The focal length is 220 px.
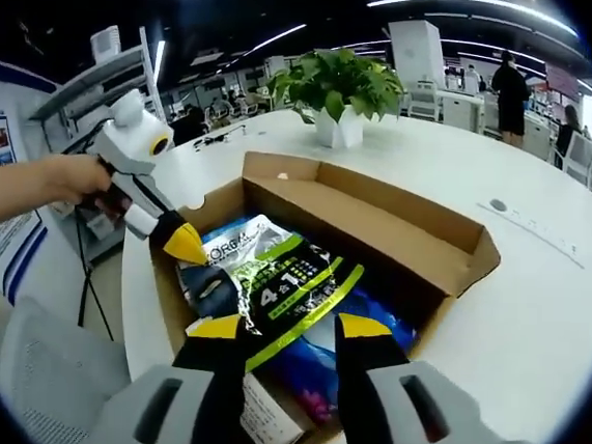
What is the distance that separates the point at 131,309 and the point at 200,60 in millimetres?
6553

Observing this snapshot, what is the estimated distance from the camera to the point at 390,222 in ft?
0.803

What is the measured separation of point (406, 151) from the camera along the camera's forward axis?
0.516 m

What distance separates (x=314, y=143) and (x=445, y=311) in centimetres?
65.0

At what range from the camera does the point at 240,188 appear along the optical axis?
1.009 feet

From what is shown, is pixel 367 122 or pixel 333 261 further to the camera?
pixel 367 122

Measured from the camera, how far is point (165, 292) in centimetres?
16.5

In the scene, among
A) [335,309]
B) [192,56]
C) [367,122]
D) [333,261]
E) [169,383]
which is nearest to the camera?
[169,383]

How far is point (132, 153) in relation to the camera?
160mm

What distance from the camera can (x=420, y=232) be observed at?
0.781ft

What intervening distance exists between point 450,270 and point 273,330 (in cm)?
14.5

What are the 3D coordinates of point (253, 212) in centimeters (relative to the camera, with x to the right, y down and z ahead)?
(-6.2, -1.4, 31.5)

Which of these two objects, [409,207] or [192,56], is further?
[192,56]

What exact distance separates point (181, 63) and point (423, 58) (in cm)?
602.1

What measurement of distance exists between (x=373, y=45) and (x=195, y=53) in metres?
4.681

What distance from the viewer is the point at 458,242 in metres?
0.215

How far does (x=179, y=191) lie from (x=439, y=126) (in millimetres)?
1014

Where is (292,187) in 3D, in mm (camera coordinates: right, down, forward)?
(-4, -49, 309)

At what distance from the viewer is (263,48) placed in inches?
186.30

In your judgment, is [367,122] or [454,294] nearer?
[454,294]

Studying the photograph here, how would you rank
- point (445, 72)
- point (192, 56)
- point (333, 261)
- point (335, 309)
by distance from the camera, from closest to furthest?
1. point (335, 309)
2. point (333, 261)
3. point (445, 72)
4. point (192, 56)

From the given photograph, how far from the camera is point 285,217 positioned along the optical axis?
243 mm

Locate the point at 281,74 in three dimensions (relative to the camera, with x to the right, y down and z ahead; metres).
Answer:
(-0.037, -0.407, 0.502)
